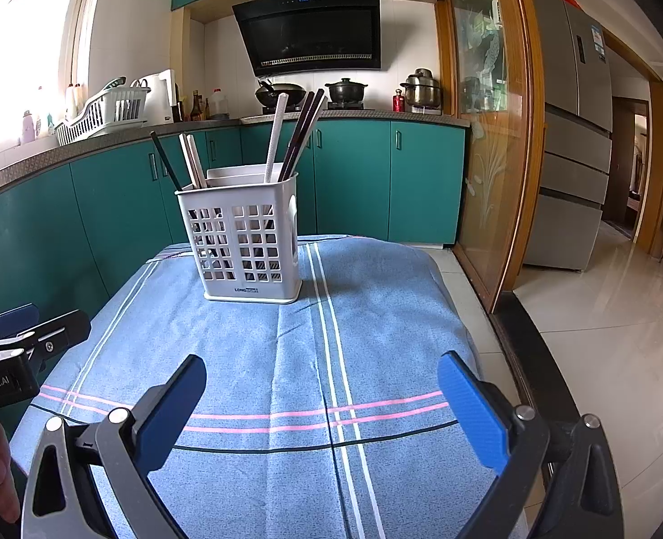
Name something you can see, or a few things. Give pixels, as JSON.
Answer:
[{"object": "wooden glass door", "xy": [490, 141]}]

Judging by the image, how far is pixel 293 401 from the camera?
8.89 inches

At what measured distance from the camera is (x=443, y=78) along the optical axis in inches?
57.70

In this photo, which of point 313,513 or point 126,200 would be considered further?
point 126,200

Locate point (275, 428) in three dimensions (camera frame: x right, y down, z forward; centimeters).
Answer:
(-4.6, 13.2, 20.1)

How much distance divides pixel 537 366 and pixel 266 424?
101.9cm

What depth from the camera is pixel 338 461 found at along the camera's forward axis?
174 mm

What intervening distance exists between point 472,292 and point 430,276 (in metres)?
0.975

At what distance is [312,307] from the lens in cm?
34.3

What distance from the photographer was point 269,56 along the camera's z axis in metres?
1.452

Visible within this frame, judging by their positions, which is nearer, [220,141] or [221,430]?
[221,430]

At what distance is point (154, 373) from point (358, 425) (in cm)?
22.0

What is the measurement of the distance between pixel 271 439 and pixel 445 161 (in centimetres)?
152.1

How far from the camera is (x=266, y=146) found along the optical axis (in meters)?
1.417

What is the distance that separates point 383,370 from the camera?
0.838 ft

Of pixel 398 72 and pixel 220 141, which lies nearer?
pixel 220 141

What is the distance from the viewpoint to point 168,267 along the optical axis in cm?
44.5

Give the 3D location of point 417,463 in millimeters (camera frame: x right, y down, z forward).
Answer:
(67, 148, 167)
